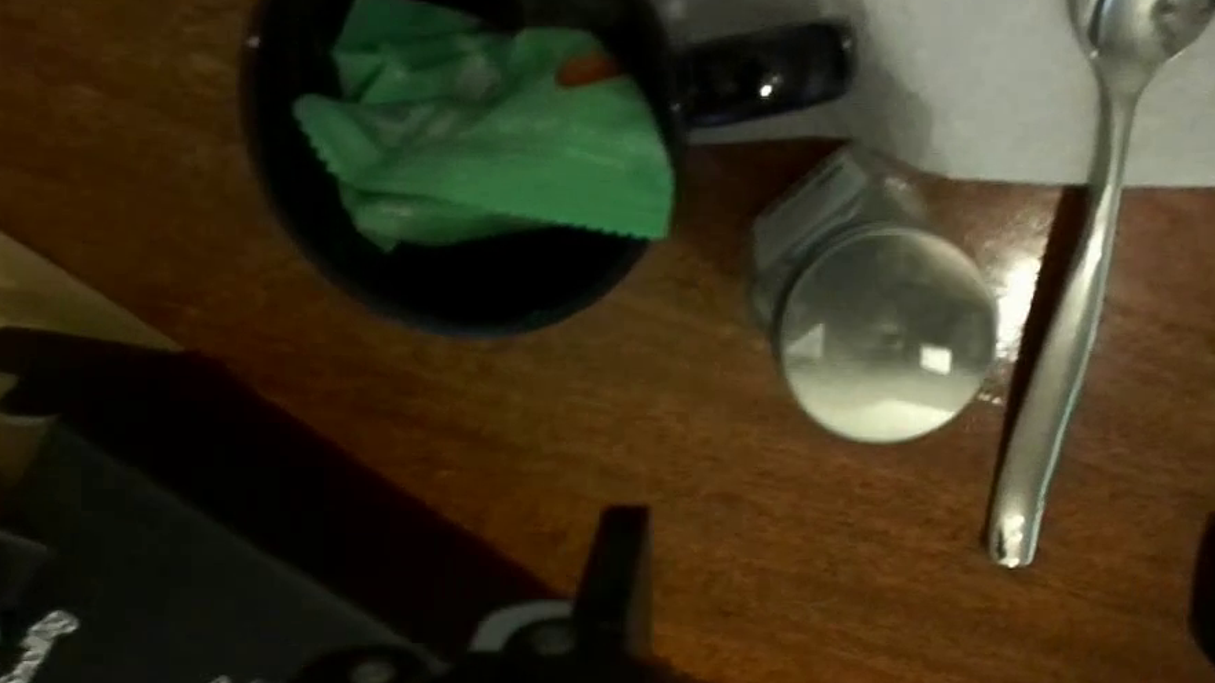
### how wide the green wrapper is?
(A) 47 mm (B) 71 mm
A

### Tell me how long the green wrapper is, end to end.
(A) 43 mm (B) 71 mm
B

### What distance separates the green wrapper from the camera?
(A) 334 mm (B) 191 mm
B

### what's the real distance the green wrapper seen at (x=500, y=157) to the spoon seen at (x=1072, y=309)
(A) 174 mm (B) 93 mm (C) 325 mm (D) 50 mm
A

